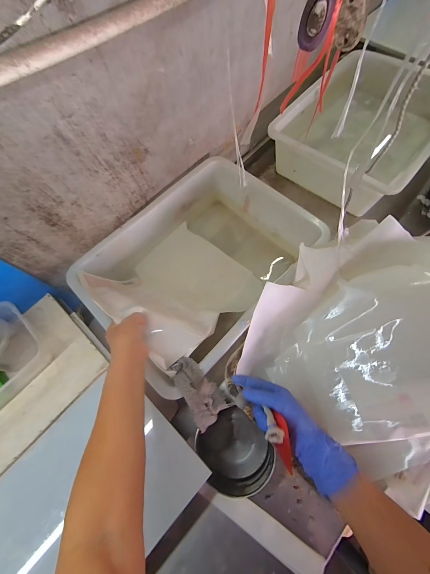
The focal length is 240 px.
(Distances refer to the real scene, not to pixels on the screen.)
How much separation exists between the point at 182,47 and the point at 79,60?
0.183 meters

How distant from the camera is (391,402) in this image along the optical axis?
38.8 cm

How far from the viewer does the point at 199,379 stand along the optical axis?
0.425 meters

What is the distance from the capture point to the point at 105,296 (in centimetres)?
47.9

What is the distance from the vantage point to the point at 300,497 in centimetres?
45.5

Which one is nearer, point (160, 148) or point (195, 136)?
point (160, 148)

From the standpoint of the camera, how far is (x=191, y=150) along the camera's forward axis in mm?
583

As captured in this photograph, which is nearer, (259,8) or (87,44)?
(87,44)

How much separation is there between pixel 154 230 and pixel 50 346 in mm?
337

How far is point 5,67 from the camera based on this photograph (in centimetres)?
25.3

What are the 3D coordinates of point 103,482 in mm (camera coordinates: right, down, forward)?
(-120, 210, 261)

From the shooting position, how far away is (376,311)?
445mm

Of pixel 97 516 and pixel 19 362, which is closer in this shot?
pixel 97 516

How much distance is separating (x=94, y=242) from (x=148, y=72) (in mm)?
328

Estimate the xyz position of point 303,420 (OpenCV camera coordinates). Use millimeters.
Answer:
(119, 179, 326)

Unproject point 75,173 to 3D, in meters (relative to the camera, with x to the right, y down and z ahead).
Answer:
(-0.232, -0.189, 0.405)

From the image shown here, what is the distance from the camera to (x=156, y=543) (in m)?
0.364

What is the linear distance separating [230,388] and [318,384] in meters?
0.167

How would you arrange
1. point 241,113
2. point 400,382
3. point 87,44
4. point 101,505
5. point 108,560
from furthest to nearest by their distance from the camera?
point 241,113 → point 400,382 → point 87,44 → point 101,505 → point 108,560

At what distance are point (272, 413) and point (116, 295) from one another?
366mm

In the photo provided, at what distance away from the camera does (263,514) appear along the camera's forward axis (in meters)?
0.456

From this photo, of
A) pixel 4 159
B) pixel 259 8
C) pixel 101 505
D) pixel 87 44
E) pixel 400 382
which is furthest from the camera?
pixel 259 8

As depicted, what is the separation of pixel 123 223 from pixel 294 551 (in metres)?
0.722
